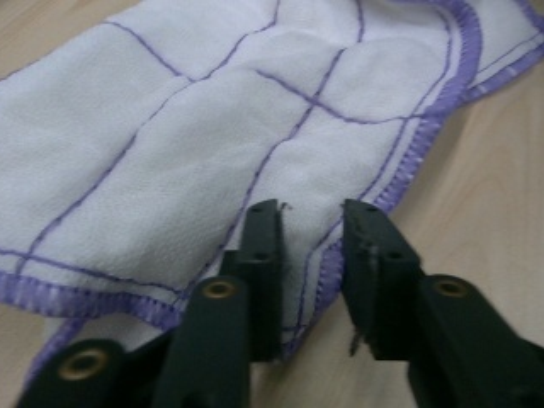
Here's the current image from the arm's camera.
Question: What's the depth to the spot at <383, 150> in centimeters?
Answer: 12.6 cm

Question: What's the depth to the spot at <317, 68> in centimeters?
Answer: 15.4 cm

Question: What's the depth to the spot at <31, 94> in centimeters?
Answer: 10.3 cm

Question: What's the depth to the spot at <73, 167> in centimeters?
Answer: 9.9 cm

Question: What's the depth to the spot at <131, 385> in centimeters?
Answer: 5.8 cm

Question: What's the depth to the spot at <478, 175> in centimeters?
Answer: 13.6 cm

